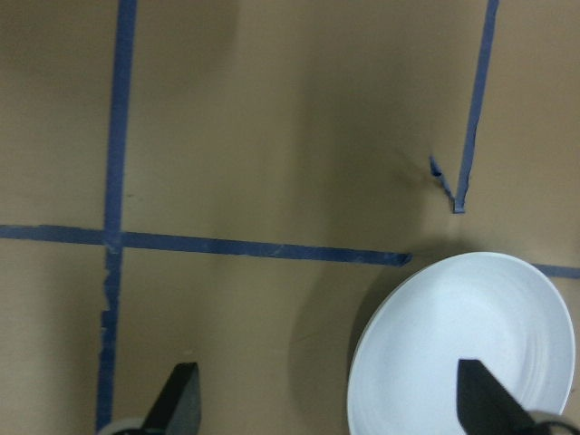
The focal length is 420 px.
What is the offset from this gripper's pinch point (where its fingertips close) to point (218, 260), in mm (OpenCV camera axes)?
(-61, -30, 118)

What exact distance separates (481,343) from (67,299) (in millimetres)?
309

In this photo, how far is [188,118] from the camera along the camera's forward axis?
0.858 ft

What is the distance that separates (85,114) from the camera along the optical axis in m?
0.246

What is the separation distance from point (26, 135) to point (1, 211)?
0.046 meters

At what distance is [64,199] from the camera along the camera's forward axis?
0.818 ft

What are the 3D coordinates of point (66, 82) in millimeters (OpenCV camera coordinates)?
(-130, -78, 241)

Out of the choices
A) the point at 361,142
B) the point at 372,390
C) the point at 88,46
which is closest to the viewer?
the point at 88,46

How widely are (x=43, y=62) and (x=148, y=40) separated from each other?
59 millimetres

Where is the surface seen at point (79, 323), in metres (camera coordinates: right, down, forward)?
(-0.132, 0.065, 0.261)

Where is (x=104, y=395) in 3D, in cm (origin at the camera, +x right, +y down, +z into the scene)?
(-12.1, 11.4, 27.1)

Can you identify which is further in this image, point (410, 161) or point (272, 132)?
point (410, 161)

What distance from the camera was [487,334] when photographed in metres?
0.344

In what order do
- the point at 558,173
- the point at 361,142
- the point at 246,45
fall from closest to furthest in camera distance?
1. the point at 246,45
2. the point at 361,142
3. the point at 558,173

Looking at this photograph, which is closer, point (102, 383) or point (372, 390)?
point (102, 383)

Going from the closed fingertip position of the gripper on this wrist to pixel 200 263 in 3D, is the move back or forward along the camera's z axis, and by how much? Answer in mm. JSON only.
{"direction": "forward", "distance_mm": 116}

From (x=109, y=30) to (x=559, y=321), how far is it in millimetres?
387

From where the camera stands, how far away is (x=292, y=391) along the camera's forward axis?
1.004 ft

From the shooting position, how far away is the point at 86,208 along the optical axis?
0.253 metres

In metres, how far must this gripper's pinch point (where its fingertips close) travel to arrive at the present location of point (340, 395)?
0.176

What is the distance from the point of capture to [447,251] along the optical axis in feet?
1.068

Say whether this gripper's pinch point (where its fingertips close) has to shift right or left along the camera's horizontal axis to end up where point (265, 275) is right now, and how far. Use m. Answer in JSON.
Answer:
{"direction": "left", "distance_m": 0.031}

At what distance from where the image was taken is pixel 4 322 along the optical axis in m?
0.250

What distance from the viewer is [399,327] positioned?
318 millimetres

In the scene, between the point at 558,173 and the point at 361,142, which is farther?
the point at 558,173

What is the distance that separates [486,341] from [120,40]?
345 millimetres

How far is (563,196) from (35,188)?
0.389 meters
